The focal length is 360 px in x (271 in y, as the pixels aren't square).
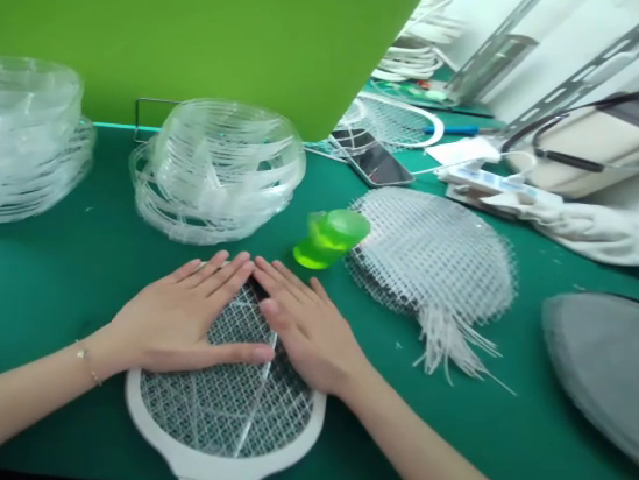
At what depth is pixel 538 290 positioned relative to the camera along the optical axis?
57.2cm

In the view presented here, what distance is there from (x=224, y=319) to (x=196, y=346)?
0.070m

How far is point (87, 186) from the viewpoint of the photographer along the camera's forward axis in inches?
15.69

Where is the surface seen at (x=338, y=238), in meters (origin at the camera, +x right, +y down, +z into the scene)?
(0.017, -0.004, 0.407)

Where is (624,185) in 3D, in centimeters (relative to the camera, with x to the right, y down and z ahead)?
(43.3, -11.8, 72.0)

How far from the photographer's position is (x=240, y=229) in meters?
0.412

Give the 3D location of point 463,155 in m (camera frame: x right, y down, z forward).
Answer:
(0.235, -0.196, 0.722)

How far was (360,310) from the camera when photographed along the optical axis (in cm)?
45.5

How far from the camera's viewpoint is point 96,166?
0.420 m

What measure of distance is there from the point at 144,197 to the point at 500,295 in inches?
16.80

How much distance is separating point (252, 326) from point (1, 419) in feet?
0.718

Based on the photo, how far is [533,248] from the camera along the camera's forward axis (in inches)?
25.63

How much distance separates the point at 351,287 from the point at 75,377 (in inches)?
12.12

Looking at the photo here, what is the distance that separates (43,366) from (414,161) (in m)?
0.643

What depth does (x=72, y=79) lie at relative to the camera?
33.8 cm

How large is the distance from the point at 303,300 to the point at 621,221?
1.714ft

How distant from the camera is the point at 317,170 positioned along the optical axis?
0.620 meters

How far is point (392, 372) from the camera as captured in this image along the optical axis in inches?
16.65
